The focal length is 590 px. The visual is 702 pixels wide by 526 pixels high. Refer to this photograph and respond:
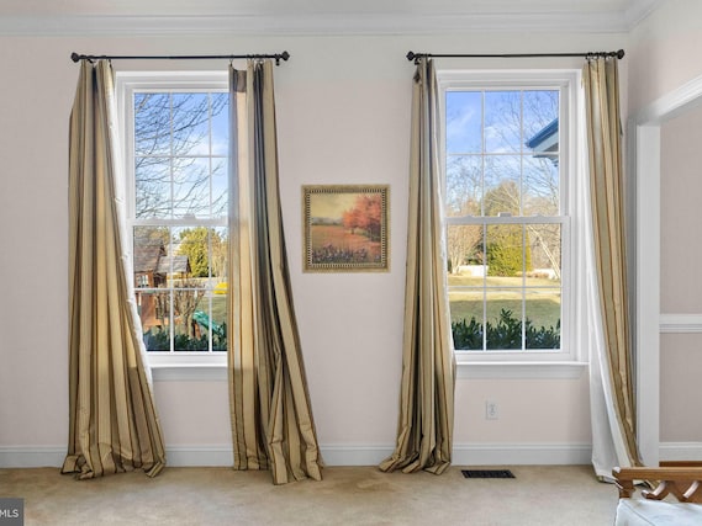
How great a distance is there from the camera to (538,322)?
3.85m

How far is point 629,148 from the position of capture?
3.64 m

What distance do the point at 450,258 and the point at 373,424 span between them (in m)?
1.16

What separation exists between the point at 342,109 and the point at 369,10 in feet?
1.94

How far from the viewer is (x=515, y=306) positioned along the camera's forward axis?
385cm

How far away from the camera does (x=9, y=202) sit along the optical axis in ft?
11.7

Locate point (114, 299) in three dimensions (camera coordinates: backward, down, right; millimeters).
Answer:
(-3468, 221, -1412)

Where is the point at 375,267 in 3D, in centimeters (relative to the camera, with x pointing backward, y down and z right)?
(-367, 3, 15)

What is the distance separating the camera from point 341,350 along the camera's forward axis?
367 centimetres

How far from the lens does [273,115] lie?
352cm

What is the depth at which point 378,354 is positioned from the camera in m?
3.67

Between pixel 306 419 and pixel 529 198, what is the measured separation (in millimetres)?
1977

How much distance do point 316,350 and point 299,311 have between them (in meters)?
0.27

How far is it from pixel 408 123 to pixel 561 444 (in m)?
2.22

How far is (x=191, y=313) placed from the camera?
378cm

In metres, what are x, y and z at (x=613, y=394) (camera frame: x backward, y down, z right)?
(-3.47, 0.77, 1.53)

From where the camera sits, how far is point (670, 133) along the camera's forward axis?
3.72m

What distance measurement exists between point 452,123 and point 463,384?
1.66 meters
